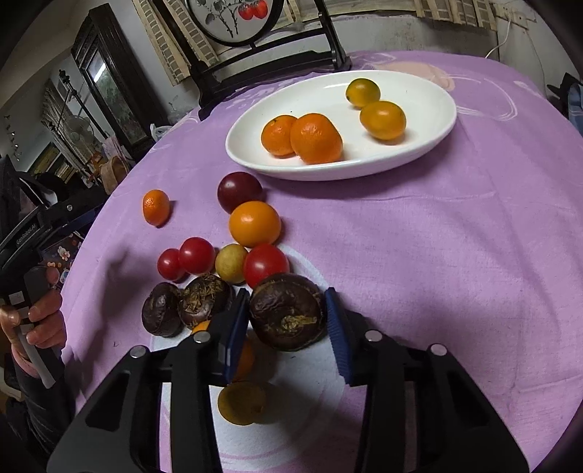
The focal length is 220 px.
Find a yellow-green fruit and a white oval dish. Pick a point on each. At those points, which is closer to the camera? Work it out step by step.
Yellow-green fruit: pixel (229, 260), depth ≈ 14.1 cm
White oval dish: pixel (430, 109), depth ≈ 17.7 cm
Depths: 14.1 < 17.7
Answer: yellow-green fruit
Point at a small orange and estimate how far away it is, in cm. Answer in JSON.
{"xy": [156, 202], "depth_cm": 22.7}
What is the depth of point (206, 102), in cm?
46.5
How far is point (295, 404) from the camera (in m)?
0.096
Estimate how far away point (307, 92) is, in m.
0.283
